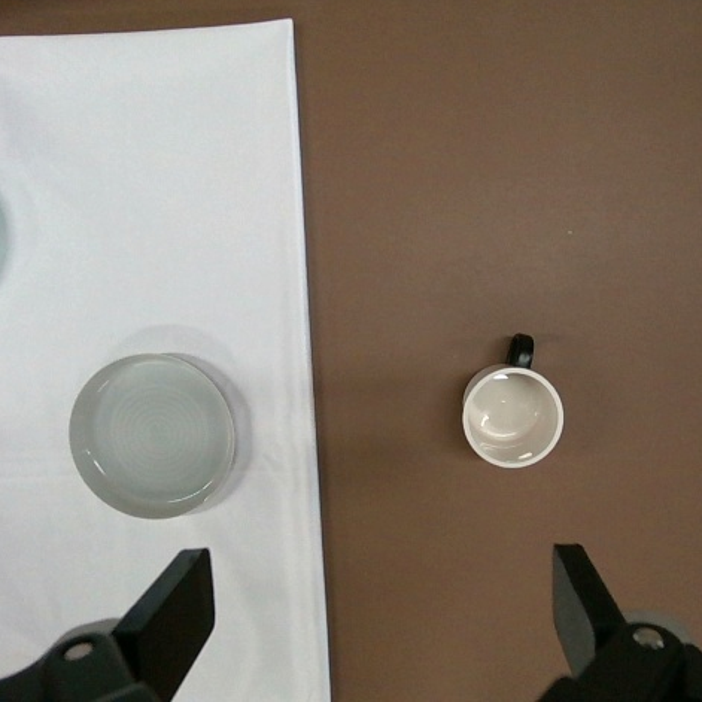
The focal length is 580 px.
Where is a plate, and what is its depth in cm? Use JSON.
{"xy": [151, 419], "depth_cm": 63.9}
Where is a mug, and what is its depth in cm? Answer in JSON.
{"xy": [511, 404], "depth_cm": 62.7}
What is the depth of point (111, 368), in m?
0.633
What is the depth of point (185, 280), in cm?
63.2
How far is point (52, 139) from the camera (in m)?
0.626
